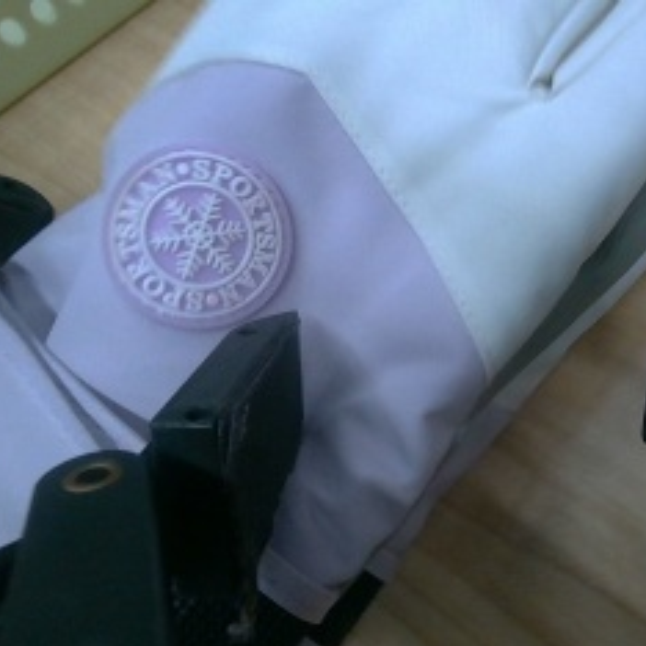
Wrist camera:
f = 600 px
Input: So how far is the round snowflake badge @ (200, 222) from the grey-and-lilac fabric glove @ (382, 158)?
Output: about 30 millimetres
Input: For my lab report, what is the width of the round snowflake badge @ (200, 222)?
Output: about 26 millimetres
